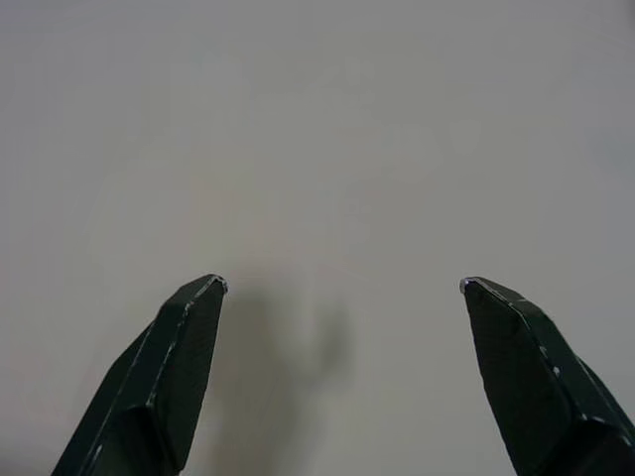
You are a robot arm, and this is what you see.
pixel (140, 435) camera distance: 2.6in
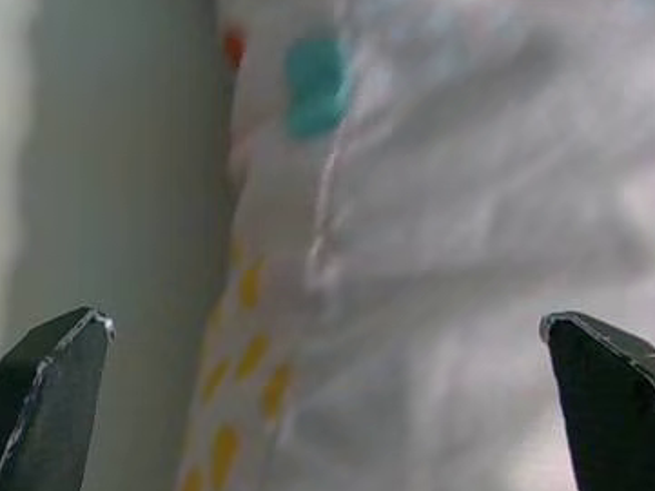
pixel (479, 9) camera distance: 7.4in
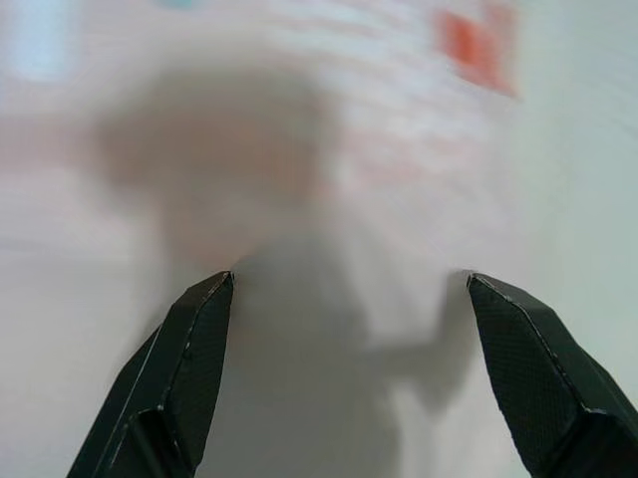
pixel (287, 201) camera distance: 4.3in
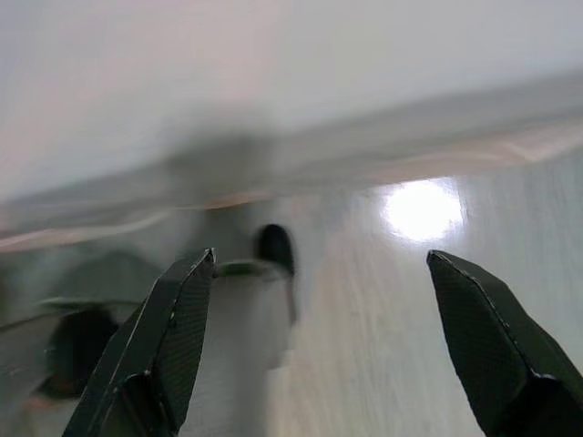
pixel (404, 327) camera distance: 23.6in
